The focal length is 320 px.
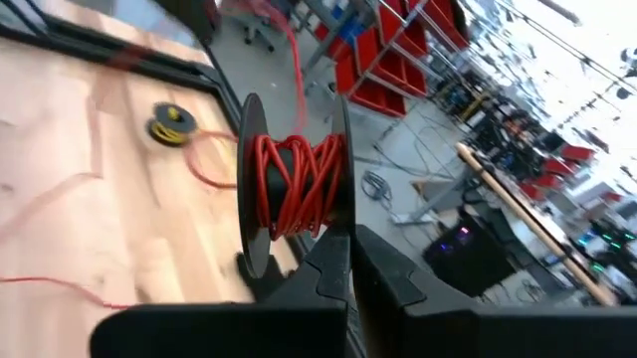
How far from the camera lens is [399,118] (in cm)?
375.6

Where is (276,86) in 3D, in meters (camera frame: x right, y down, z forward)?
(-0.409, -0.881, 2.996)

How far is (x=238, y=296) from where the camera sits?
15.43 inches

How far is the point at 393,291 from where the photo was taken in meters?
0.063

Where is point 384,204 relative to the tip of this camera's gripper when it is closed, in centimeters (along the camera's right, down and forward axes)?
(52.1, 17.6, 255.4)

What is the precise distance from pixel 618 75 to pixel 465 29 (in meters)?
1.894

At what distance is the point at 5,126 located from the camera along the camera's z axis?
1.178 ft

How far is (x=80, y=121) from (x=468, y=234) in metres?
2.291

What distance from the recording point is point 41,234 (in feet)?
1.010

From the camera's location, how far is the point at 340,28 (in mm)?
3241

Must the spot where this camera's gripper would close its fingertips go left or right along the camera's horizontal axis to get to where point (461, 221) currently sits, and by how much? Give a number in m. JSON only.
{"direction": "right", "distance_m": 1.006}

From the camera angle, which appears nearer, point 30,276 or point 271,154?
point 271,154

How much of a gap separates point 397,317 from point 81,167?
44.0 centimetres

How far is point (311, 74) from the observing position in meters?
3.521

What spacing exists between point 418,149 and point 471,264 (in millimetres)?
2333

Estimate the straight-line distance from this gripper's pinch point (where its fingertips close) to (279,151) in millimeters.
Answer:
41

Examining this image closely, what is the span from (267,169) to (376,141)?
11.798ft

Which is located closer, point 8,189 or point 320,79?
point 8,189

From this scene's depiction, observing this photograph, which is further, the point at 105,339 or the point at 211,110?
the point at 211,110

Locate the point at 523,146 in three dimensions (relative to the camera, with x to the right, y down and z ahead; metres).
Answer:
(1.459, -0.245, 2.304)

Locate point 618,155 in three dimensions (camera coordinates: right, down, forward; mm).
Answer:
(3300, -278, 3538)

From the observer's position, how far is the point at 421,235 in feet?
8.797

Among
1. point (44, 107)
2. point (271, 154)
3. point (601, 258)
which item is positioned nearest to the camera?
point (271, 154)

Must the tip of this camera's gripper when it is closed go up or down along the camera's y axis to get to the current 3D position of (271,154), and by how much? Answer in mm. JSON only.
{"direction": "up", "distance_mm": 28}

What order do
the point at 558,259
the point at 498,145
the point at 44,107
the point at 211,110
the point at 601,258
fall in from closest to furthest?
the point at 44,107, the point at 211,110, the point at 558,259, the point at 601,258, the point at 498,145

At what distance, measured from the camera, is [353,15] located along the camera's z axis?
10.404 feet

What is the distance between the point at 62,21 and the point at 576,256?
7.800 ft
